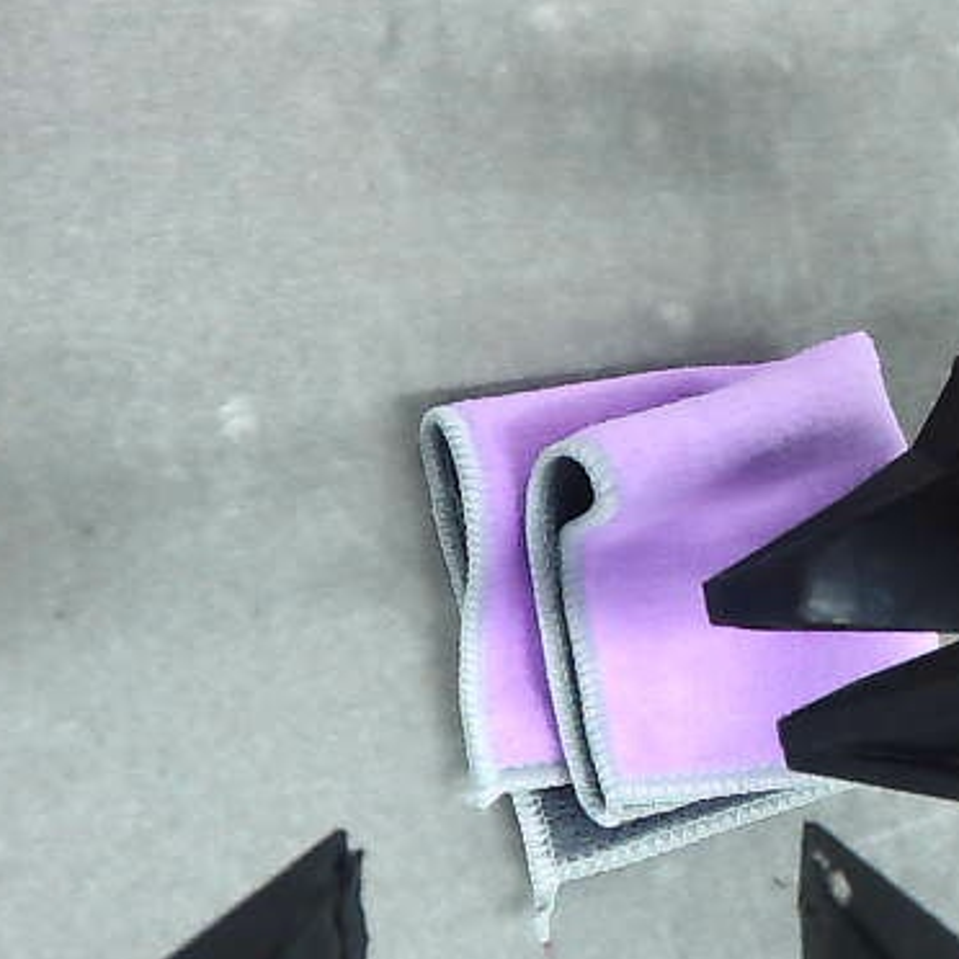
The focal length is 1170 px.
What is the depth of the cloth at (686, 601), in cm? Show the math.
Actual span ≈ 12.0 cm
Edges: (648, 375), (724, 825)
Span in the image = √((724 − 648)² + (825 − 375)²) = 456 px
Distance = focal length × actual span ÷ span in the image = 1170 × 12.0 ÷ 456 = 30.8 cm
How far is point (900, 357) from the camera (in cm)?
36.2
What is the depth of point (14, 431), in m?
0.27
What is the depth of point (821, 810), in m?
0.33
